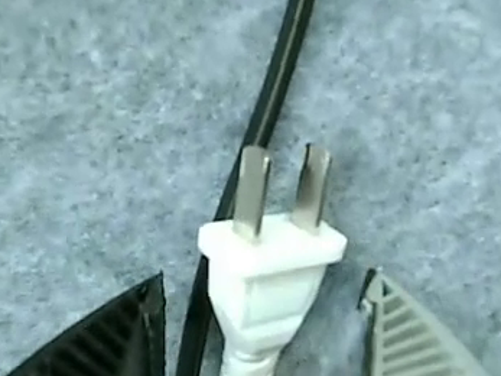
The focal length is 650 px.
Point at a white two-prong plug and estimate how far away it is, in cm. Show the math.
Location: (269, 261)
Edges: (198, 244), (312, 304)
Apparent span = sqrt((312 - 198)**2 + (304 - 244)**2) = 129 px
Physical span ~ 2.2 cm
Depth = focal length * physical span / apparent span = 650 * 2.2 / 129 = 11.1 cm
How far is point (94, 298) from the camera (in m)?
0.128
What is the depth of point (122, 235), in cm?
12.2
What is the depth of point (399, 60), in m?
0.108
